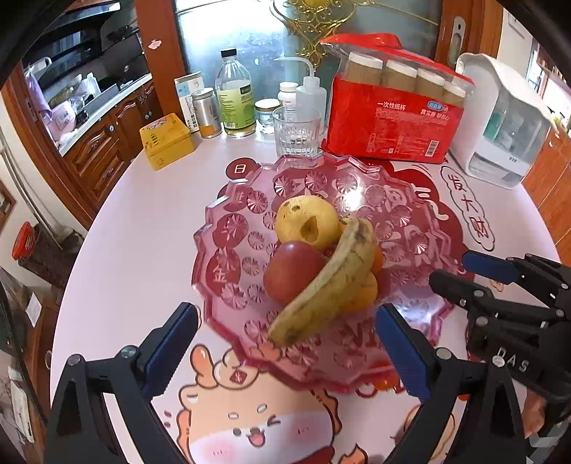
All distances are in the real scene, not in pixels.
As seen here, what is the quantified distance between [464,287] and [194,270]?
0.711 ft

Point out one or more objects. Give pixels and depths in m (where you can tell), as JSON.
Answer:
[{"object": "red apple", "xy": [292, 270], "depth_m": 0.194}, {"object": "yellow pear", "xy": [307, 223], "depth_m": 0.239}, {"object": "yellow tin", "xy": [167, 141], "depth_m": 0.383}, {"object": "drinking glass", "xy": [296, 132]}, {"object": "white appliance", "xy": [503, 121]}, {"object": "spotted banana", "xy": [332, 281], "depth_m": 0.164}]

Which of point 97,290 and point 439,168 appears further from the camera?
point 439,168

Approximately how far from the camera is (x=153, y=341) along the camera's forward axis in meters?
0.071

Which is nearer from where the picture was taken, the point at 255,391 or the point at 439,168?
the point at 255,391

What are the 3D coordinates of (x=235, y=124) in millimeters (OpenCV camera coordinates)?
(-104, -225, 419)

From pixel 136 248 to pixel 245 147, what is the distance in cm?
28.0

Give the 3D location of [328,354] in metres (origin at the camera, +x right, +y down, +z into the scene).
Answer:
(0.037, 0.103, 0.167)

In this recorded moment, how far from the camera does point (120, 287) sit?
0.830 ft

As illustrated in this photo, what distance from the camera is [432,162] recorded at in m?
0.396

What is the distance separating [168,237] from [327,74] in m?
0.473

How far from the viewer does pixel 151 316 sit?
0.760 ft

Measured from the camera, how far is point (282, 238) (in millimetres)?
246

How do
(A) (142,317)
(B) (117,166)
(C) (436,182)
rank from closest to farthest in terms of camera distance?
(A) (142,317)
(C) (436,182)
(B) (117,166)

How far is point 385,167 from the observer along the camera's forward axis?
38.5 centimetres

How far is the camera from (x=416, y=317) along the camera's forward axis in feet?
0.586

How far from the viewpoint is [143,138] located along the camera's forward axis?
1.341 feet

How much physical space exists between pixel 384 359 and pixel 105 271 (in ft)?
1.283
